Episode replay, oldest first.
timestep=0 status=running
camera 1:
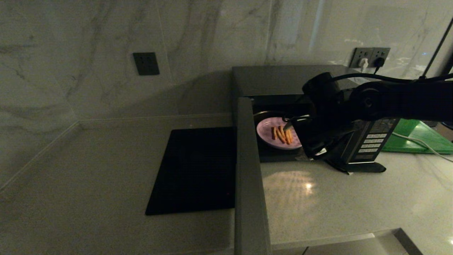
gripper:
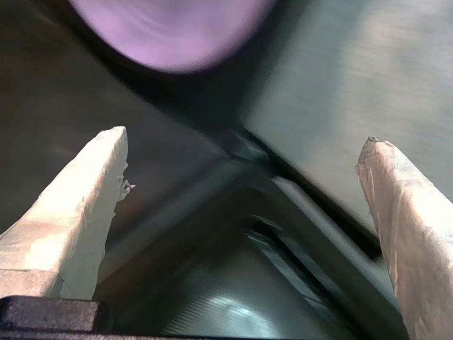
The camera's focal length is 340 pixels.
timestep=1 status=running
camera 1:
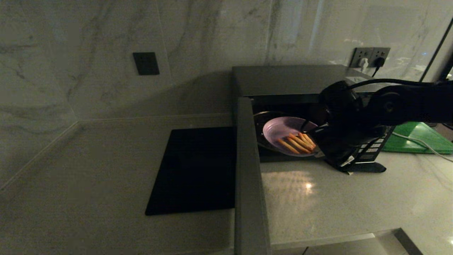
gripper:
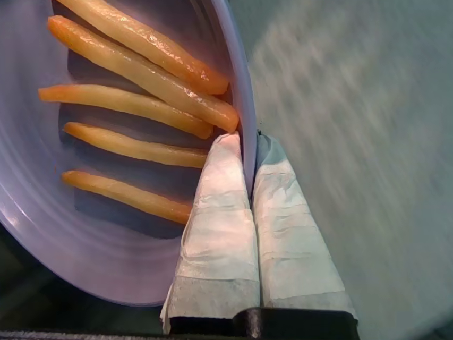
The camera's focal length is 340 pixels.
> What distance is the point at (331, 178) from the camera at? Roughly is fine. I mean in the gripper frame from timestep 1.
0.25m.
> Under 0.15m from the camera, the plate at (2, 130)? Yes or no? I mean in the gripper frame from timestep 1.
No.
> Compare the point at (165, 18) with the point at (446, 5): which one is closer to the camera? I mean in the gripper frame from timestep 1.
The point at (165, 18).
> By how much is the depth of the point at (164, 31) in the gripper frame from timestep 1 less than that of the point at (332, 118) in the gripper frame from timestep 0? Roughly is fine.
0.12m.
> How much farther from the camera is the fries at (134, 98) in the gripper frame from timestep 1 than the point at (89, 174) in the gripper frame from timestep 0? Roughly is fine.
0.06m.
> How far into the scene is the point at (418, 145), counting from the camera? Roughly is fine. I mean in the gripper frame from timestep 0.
0.23m.
